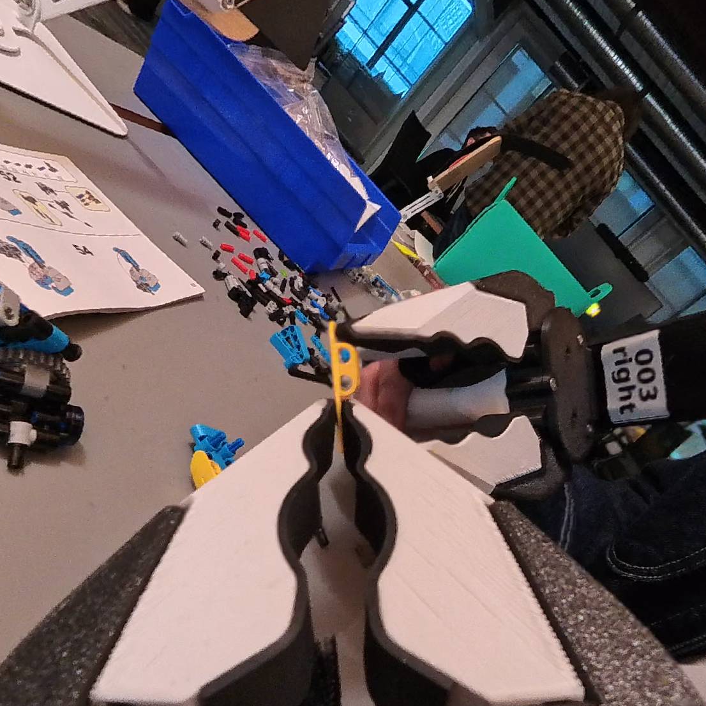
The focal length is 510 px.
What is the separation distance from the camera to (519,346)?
0.216 meters

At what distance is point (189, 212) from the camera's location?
476mm

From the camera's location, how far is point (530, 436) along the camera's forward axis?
0.211 meters

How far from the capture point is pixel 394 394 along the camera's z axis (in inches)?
10.26

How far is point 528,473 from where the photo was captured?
206 millimetres

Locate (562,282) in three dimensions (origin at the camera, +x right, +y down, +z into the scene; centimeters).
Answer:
(56.0, -16.9, 144.6)

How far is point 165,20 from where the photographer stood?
578 millimetres

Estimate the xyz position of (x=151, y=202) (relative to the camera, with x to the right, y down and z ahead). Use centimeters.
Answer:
(-15.9, -11.2, 43.4)

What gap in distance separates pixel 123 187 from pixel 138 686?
418mm

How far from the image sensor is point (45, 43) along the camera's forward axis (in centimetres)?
50.3

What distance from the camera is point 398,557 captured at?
0.079m

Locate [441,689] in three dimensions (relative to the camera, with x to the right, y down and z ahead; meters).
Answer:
(0.011, 0.044, 0.059)

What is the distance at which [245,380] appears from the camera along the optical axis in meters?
0.338

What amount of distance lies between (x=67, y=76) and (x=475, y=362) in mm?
461
